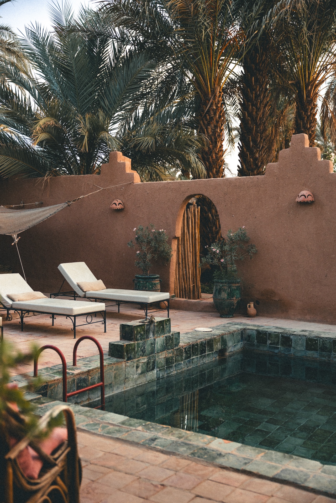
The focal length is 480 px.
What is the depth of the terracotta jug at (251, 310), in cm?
868.0
